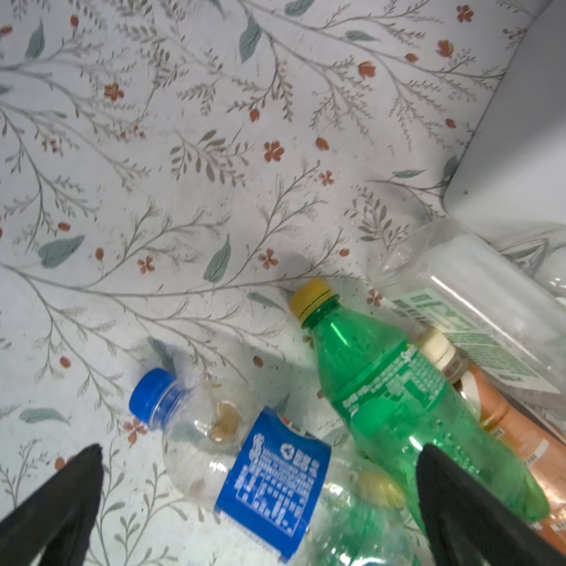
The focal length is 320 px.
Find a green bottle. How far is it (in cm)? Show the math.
Pixel: (394, 399)
Endpoints: (366, 453), (447, 381)
Size in pixels = sqrt((447 - 366)^2 + (453 - 381)^2) = 108 px
Physical size: about 5.6 cm
Depth = focal length * physical size / size in pixels = 320 * 5.6 / 108 = 16.6 cm
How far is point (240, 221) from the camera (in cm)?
23.4
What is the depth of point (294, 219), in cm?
23.8
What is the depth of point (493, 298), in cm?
17.2
